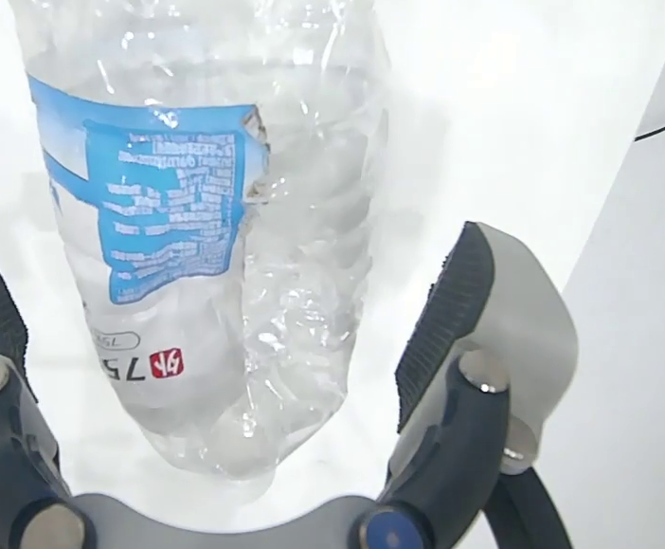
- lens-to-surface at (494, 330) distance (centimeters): 9
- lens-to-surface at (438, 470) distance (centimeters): 7
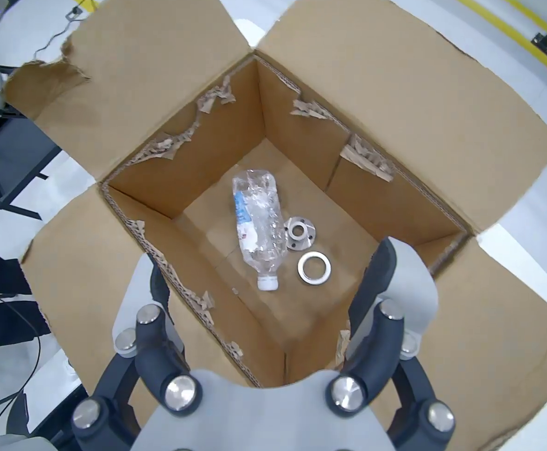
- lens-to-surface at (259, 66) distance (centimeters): 26
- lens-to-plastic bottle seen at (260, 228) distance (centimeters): 32
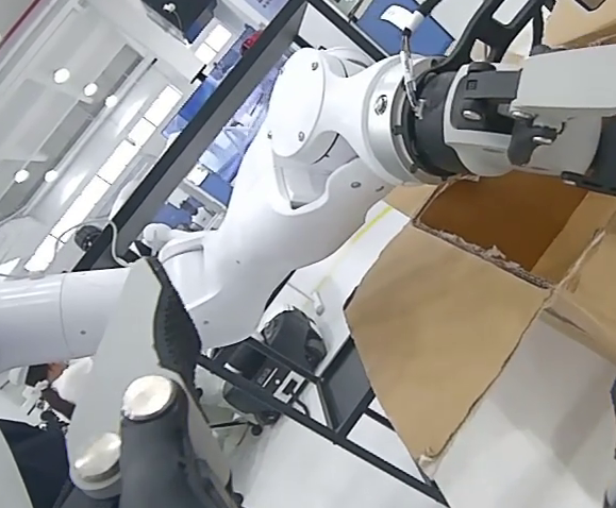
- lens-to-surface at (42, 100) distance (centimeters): 556
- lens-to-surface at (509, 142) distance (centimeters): 20
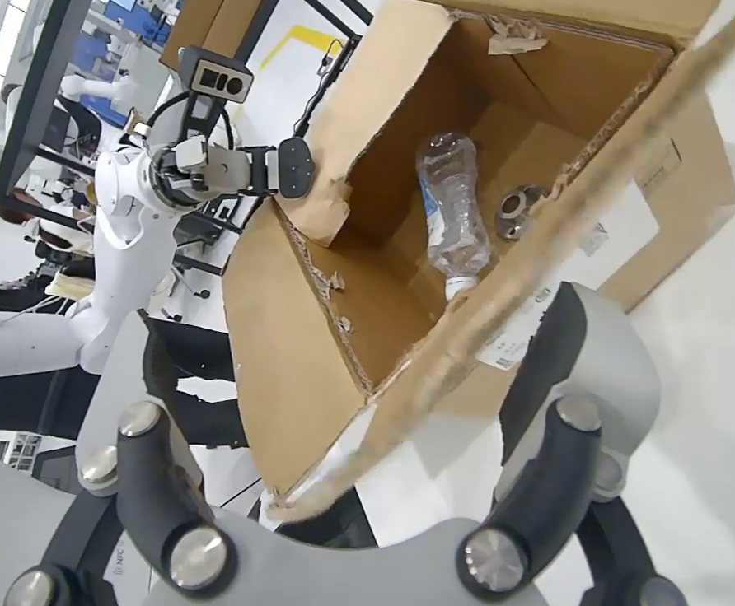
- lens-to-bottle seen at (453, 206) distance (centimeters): 39
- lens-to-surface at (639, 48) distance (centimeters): 17
